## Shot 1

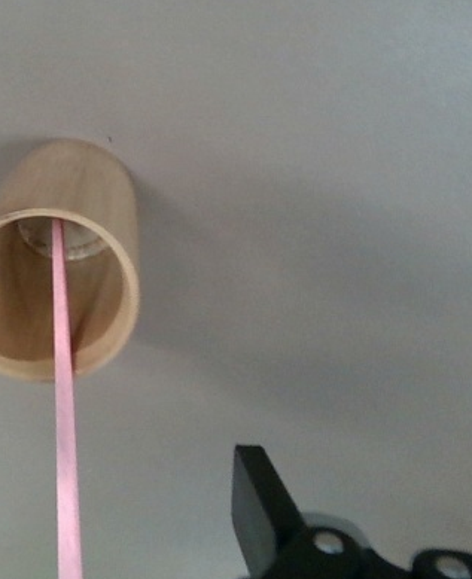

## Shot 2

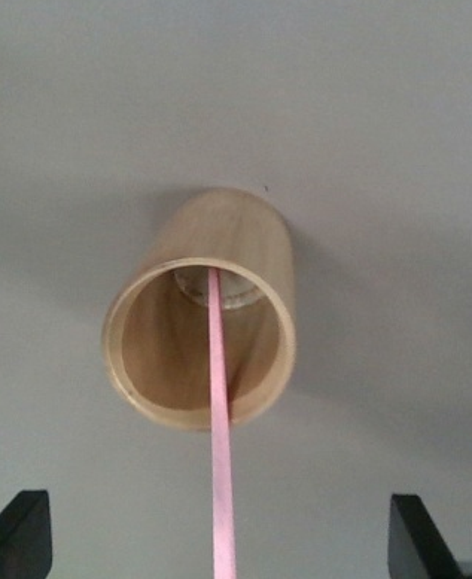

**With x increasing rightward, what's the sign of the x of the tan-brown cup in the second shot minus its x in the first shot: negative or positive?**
positive

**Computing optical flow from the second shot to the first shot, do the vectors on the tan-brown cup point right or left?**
left

